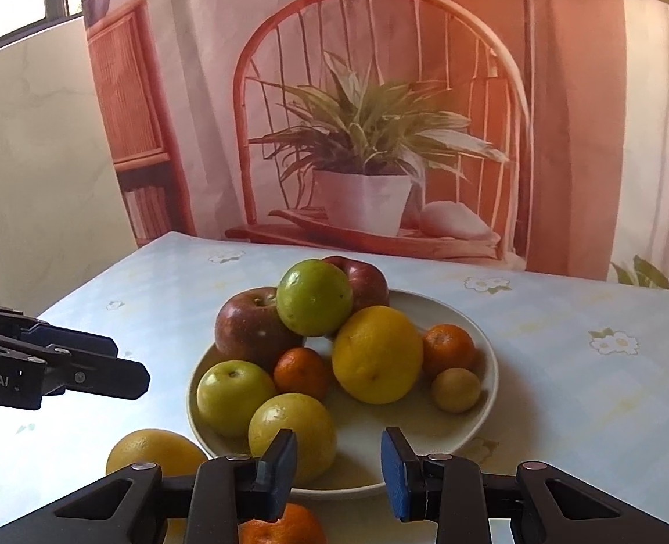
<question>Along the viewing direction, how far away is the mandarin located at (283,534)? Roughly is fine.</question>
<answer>About 6 inches.</answer>
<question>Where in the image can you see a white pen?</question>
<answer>This photo doesn't show any white pen.</answer>
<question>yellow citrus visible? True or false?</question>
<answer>true</answer>
